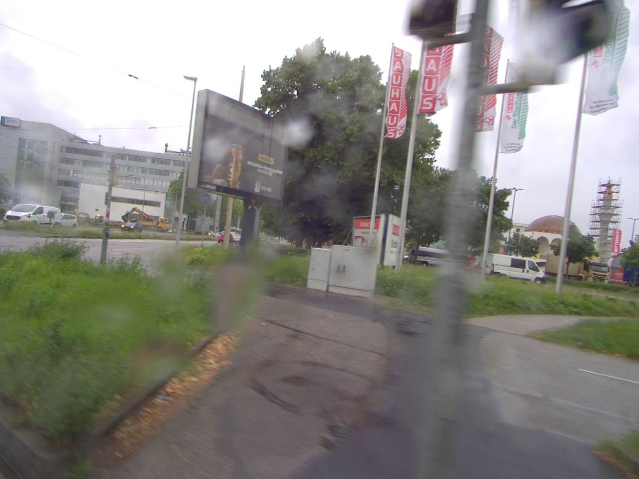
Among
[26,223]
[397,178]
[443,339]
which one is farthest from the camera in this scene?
[397,178]

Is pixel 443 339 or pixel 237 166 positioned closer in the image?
pixel 443 339

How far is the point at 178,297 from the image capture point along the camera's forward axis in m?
6.03

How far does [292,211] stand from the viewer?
48.7 m

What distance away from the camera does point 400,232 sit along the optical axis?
14853 millimetres

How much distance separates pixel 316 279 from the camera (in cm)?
1108

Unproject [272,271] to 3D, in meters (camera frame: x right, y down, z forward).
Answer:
(-1.67, 1.09, 13.85)

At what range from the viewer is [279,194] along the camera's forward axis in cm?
1420

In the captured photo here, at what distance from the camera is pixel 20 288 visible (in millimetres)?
6071

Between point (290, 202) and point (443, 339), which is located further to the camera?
point (290, 202)

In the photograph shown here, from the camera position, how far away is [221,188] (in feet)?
39.5

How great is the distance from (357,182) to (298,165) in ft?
22.1

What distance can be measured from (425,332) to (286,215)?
116 feet

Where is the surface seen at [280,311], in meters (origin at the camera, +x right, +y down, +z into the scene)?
(-0.77, 1.37, 7.73)

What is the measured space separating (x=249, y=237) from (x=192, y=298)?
23.5 feet

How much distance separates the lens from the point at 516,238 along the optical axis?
179ft

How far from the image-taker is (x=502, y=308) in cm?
1066

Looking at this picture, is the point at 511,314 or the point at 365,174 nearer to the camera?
the point at 511,314

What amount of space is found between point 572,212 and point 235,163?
12.7 m

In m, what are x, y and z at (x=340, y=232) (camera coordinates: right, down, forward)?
(2.14, -0.74, 39.82)

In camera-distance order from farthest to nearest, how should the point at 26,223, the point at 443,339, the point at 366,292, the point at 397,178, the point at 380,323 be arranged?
the point at 397,178
the point at 26,223
the point at 366,292
the point at 380,323
the point at 443,339

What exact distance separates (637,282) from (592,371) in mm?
39914

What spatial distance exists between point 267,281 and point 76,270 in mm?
5437
